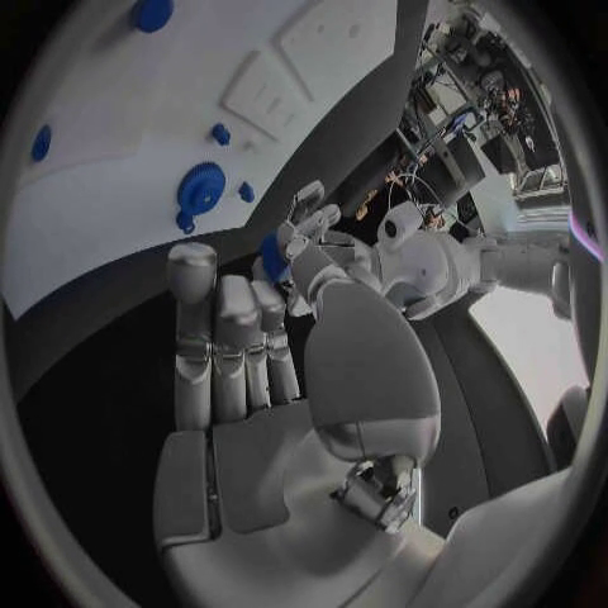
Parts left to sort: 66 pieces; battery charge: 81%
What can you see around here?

I can see robot hands and a robot arm, several blue plastic parts on a white surface, and a cluttered area with cables in the background.

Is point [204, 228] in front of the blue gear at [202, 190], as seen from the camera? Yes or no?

No

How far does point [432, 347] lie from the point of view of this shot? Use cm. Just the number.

187.9

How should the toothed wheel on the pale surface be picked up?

Grip it gently by its outer edge.

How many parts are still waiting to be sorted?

There are 66 pieces left to sort.

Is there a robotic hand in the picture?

Yes, there is.

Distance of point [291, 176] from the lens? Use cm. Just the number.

32.1

